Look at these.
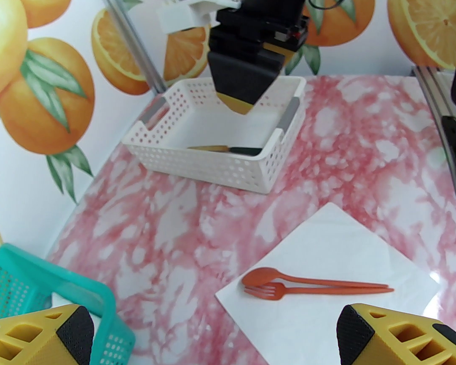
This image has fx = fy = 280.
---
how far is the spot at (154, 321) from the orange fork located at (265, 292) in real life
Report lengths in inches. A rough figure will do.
roughly 6 inches
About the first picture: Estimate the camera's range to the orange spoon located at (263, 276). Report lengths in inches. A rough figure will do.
roughly 12 inches
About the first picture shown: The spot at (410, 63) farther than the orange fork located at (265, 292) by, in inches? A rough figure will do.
roughly 8 inches
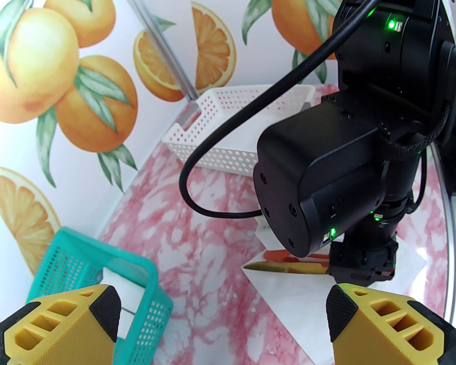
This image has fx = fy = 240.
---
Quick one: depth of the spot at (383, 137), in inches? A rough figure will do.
roughly 4 inches
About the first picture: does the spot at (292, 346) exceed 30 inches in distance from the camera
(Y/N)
N
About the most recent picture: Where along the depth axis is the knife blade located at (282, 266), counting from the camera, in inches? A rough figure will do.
roughly 12 inches
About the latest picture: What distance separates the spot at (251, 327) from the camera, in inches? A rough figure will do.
roughly 11 inches
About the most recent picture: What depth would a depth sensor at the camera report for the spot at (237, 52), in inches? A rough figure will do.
roughly 26 inches
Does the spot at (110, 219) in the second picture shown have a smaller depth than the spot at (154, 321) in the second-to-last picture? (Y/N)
N
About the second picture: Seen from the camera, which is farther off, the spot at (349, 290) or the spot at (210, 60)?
the spot at (210, 60)
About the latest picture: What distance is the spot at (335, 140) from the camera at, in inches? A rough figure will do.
roughly 4 inches
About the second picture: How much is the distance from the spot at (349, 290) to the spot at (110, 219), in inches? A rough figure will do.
roughly 23 inches
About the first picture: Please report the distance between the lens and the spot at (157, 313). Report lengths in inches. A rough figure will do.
roughly 13 inches
